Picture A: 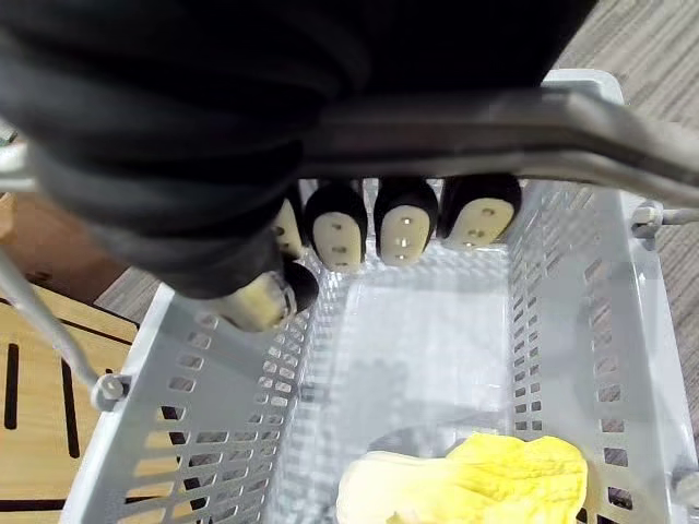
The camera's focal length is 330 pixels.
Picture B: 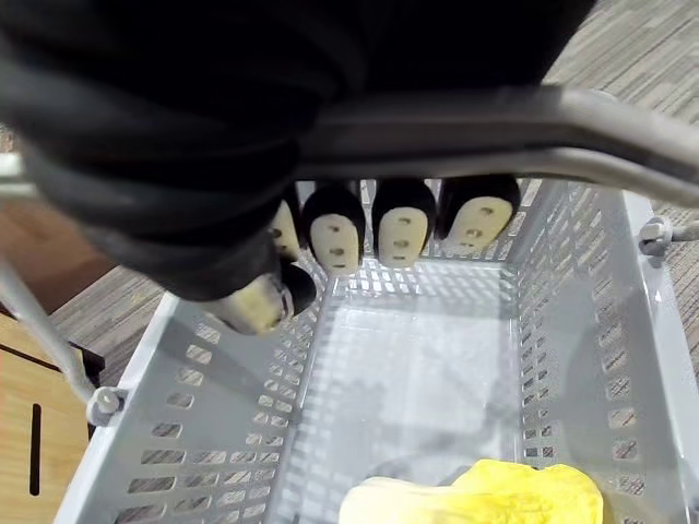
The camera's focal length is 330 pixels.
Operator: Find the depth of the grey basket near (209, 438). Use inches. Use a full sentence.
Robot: Seen from the camera, the grey basket near (209, 438) lies at a depth of 8.4 in.
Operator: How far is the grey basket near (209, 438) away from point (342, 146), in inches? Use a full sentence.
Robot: In the real scene, the grey basket near (209, 438) and point (342, 146) are separated by 8.5 in, point to point.
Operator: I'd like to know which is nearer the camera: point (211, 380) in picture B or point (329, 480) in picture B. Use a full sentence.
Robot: Of point (211, 380) in picture B and point (329, 480) in picture B, the shallower in depth is point (211, 380) in picture B.
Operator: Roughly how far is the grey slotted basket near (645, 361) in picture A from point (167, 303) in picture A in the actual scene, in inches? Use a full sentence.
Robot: The grey slotted basket near (645, 361) in picture A and point (167, 303) in picture A are 9.3 in apart.
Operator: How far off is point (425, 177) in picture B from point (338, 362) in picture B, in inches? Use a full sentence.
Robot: distance from point (338, 362) in picture B to point (425, 177) in picture B is roughly 12.2 in
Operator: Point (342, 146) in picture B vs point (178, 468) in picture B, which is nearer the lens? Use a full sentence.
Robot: Between point (342, 146) in picture B and point (178, 468) in picture B, the one that comes first in depth is point (342, 146) in picture B.
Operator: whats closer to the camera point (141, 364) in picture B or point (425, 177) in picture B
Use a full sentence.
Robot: Comparing how far point (141, 364) in picture B and point (425, 177) in picture B are from the camera, the nearer is point (425, 177) in picture B.
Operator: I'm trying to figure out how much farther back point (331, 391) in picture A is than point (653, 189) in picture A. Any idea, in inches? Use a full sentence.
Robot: The front-to-back separation from point (653, 189) in picture A back to point (331, 391) in picture A is 11.6 in.
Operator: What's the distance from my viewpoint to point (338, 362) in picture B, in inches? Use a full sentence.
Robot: Seen from the camera, point (338, 362) in picture B lies at a depth of 14.1 in.
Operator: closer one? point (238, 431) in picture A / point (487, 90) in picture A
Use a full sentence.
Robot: Measured from the camera, the closer of point (238, 431) in picture A and point (487, 90) in picture A is point (487, 90) in picture A.
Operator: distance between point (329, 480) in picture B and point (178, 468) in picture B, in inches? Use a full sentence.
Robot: Point (329, 480) in picture B and point (178, 468) in picture B sit about 6.4 in from each other.
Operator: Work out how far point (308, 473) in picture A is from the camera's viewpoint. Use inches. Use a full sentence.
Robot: Along the camera's viewing axis, point (308, 473) in picture A is 12.9 in out.
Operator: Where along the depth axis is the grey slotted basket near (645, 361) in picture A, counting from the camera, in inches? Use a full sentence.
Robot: From where the picture was taken, the grey slotted basket near (645, 361) in picture A is about 5.4 in away.
